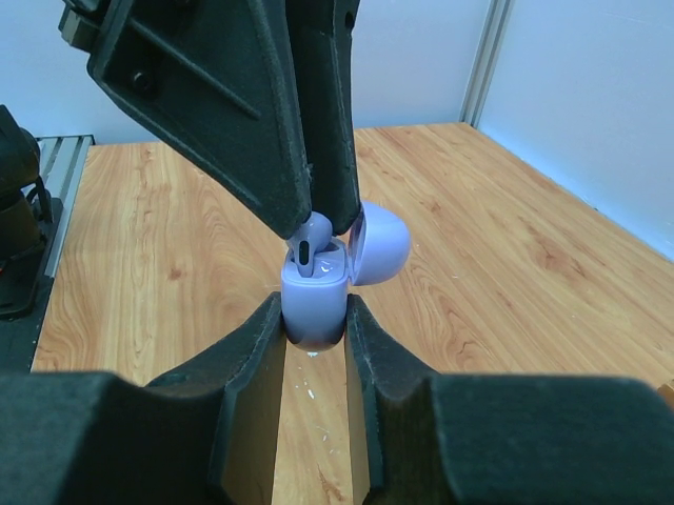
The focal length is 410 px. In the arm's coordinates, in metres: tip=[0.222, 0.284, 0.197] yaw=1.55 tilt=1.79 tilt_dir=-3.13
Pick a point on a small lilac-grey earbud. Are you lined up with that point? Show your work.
Small lilac-grey earbud: at (317, 273)
Spot straight below the gripper: (316, 303)
Offset right in the picture ≈ -0.002 m
Offset up in the picture ≈ -0.014 m, after correcting for the viewing angle (in raw pixels, the point is above the landing spot)
Picture right, in the arm's axes = (cos(yaw), sin(yaw)) = (cos(1.55), sin(1.55)) = (0.021, 1.000)
Picture up, in the arm's axes = (-sin(yaw), cos(yaw)) = (-1.000, 0.021)
Move = offset right × picture right + offset up × picture up = -0.002 × (0.021, 1.000) + (-0.014) × (-1.000, 0.021) = (0.014, -0.002) m
New position = tip + move = (0.222, 0.284) + (0.014, -0.002) = (0.236, 0.282) m
Distance to move = √(0.014² + (-0.002)²) = 0.014 m
Lined up (within 0.02 m)? 0.014 < 0.02, so yes
